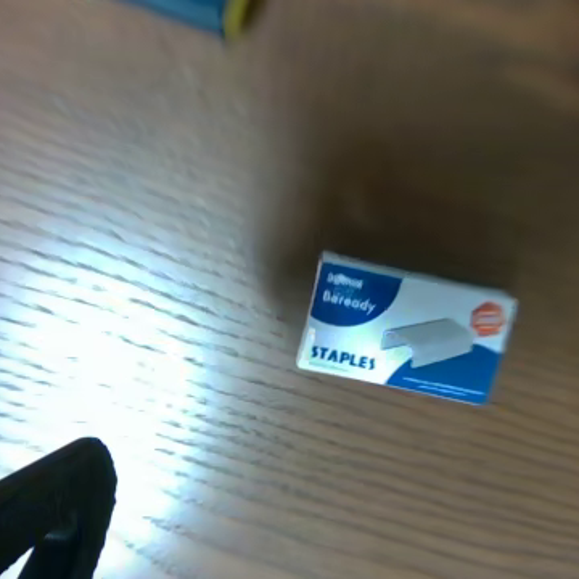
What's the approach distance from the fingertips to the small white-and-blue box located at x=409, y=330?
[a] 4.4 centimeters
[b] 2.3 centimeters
a
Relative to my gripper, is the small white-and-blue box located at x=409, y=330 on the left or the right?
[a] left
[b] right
b
